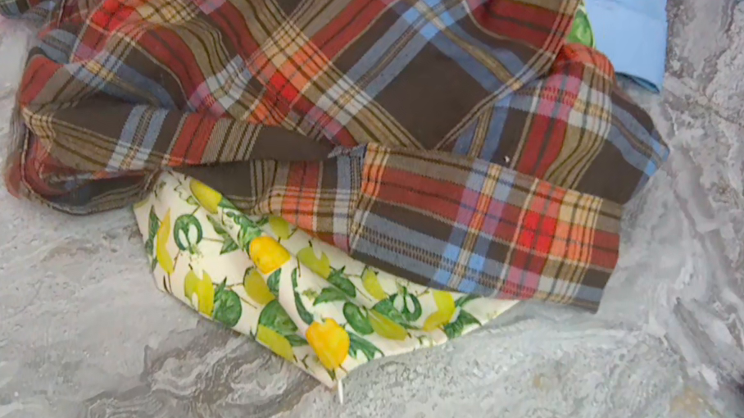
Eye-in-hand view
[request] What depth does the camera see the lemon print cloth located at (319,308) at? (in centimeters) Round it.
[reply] 26 centimeters
